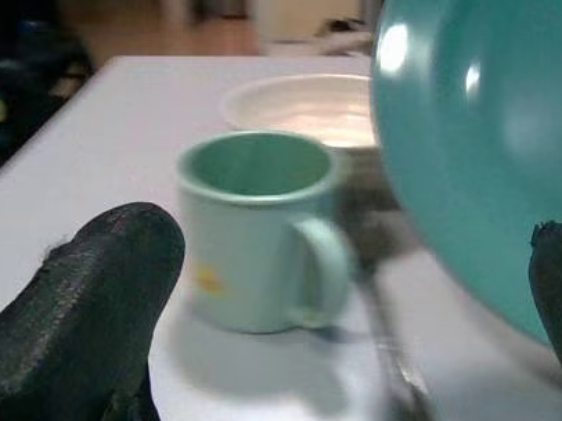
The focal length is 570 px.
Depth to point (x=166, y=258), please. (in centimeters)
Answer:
9.6 centimeters.
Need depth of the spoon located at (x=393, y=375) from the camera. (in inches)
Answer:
10.3 inches.
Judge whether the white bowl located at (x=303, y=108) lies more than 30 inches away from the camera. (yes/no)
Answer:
No.
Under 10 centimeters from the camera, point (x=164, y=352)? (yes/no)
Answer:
No.
